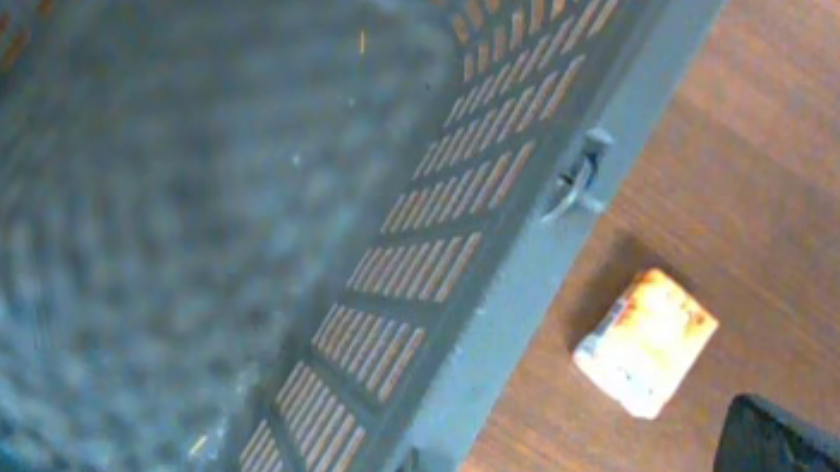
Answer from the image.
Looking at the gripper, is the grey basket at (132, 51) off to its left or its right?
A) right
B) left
B)
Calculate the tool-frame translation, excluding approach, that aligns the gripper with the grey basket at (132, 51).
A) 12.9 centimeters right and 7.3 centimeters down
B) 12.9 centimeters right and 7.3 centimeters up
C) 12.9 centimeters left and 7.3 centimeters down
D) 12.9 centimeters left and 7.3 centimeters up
C)
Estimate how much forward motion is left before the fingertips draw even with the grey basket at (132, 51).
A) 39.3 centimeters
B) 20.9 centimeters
A)
